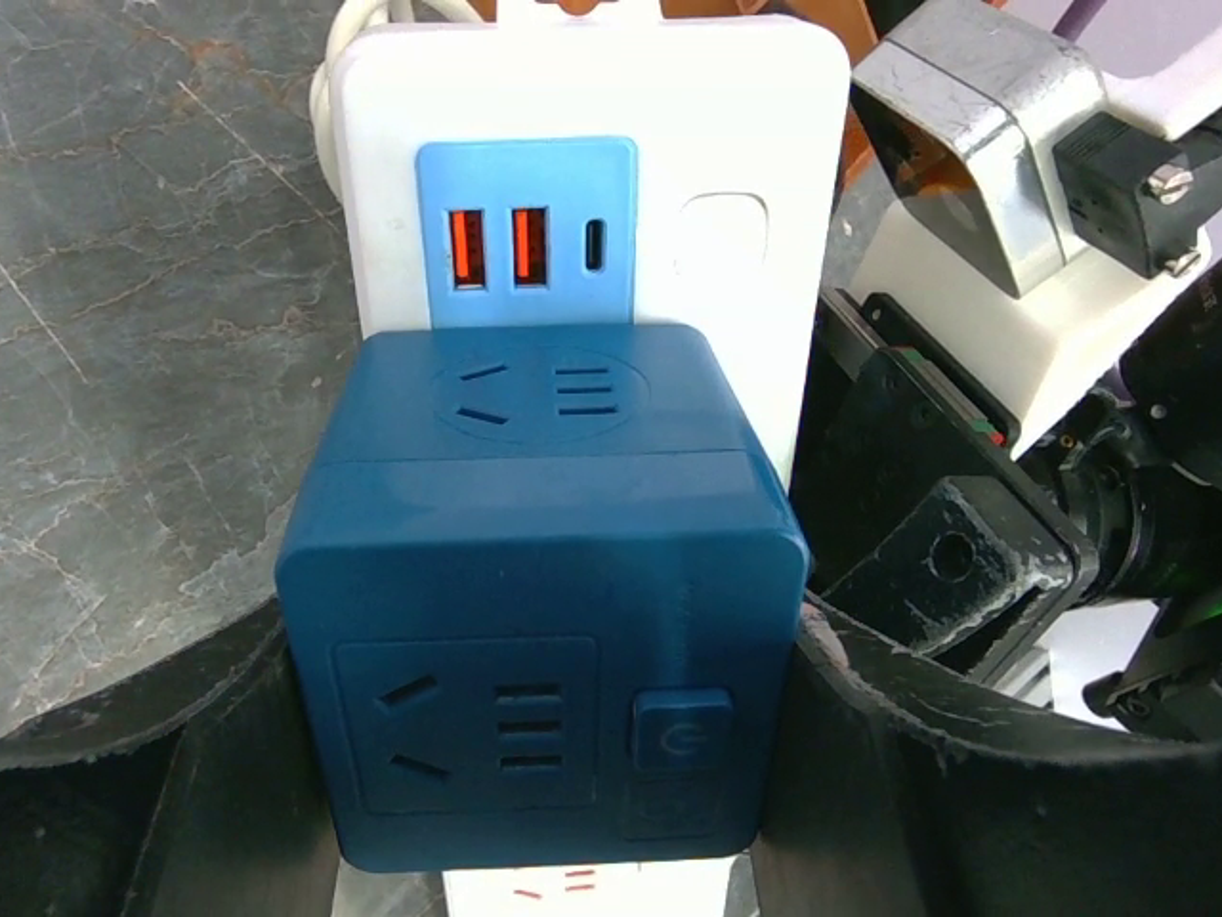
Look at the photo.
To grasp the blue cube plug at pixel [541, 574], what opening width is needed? ~0.059 meters
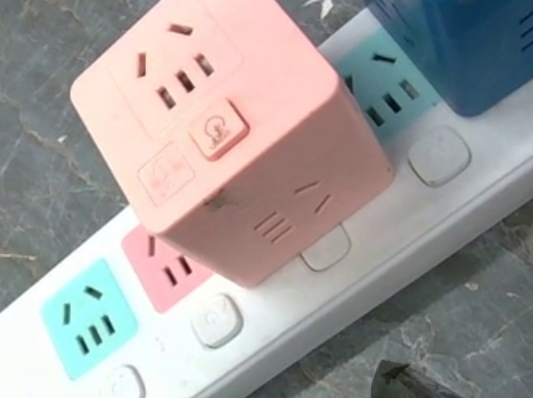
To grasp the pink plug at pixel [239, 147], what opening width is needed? ~0.057 meters
